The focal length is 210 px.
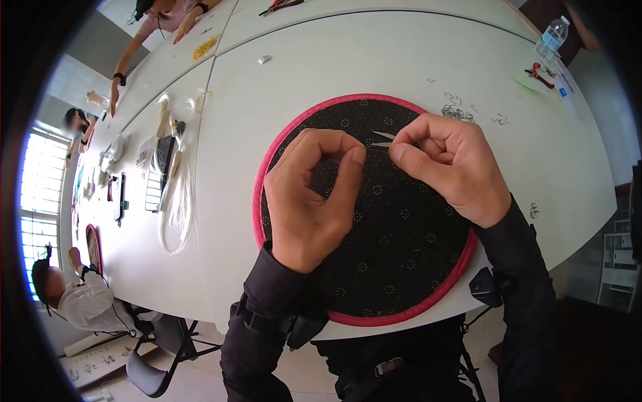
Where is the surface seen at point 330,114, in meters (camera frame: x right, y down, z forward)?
(-0.005, -0.130, 0.254)

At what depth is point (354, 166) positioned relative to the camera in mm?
157

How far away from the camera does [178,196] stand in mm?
296

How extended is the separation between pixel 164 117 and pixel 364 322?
58.6cm

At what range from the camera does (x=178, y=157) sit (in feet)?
0.992

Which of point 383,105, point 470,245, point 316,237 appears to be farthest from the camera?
point 383,105

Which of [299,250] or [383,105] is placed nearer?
[299,250]

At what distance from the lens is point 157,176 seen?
0.305 meters

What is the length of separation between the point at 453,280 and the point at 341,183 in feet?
0.613

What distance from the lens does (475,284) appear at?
178mm

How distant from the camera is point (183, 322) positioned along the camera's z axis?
0.678 m

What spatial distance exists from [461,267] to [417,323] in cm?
8.9

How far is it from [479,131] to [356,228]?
6.63 inches

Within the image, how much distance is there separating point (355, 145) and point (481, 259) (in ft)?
0.707

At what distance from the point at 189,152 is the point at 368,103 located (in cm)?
32.3

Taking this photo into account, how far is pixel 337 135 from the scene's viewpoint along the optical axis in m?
0.150

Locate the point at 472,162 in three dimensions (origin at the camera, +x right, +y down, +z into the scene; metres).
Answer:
(0.107, -0.038, 0.130)

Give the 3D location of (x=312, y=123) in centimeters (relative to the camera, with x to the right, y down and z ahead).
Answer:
(-2.9, -11.9, 25.6)

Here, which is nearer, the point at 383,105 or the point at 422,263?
the point at 422,263

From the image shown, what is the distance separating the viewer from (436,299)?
0.215m

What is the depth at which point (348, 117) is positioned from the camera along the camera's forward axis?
0.823ft

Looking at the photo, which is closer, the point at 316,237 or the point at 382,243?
the point at 316,237

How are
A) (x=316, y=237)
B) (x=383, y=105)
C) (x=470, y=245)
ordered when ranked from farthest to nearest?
(x=383, y=105), (x=470, y=245), (x=316, y=237)
